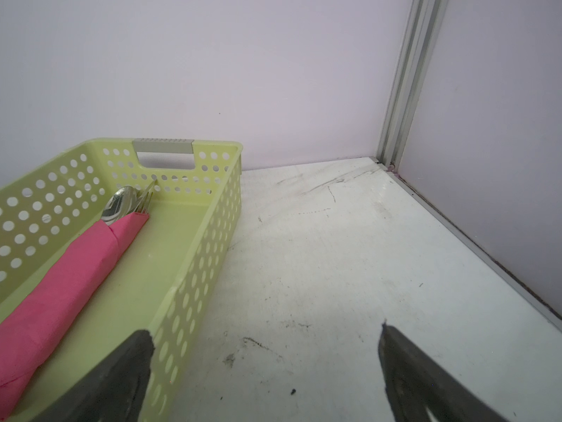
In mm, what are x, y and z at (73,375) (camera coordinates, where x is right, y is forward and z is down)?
(-151, 163, 112)

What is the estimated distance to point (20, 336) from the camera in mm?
158

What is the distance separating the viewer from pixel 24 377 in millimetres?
148

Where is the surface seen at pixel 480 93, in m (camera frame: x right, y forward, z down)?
(0.230, 0.293, -0.129)

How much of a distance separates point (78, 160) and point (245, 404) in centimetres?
30.5

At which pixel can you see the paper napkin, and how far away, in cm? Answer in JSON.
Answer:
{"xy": [48, 303], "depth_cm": 17.8}

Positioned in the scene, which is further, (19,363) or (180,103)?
(180,103)

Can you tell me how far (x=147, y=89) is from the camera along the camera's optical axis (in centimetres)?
32.4

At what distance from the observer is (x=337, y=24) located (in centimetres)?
33.2

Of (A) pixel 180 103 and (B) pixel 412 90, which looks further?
(B) pixel 412 90

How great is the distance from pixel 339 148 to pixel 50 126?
47.0cm

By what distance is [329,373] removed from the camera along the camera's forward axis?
17.4cm

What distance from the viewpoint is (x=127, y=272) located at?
0.750 feet

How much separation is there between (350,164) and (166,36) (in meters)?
0.323

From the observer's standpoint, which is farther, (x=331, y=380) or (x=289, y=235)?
(x=289, y=235)

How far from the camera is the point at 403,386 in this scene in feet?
0.278

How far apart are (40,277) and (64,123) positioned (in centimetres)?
22.8

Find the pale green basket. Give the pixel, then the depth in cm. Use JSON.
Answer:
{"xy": [197, 278], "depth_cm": 16.5}

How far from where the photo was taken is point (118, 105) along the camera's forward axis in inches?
12.84

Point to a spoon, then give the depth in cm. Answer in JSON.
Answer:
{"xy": [119, 208], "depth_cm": 26.8}
